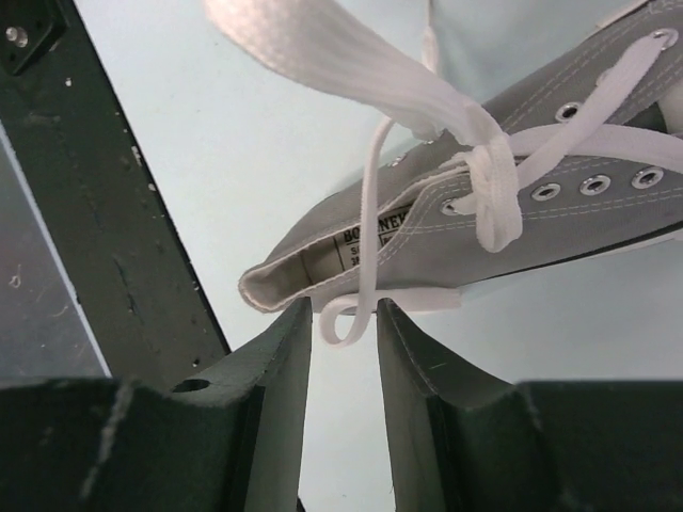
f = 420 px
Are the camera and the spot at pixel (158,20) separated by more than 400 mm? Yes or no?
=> No
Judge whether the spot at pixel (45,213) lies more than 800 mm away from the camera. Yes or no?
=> No
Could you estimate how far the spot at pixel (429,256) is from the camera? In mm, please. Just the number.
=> 172
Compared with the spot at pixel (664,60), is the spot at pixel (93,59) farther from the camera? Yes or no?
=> Yes
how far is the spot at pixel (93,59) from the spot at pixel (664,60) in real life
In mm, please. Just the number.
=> 337
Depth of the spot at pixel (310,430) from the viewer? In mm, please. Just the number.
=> 275
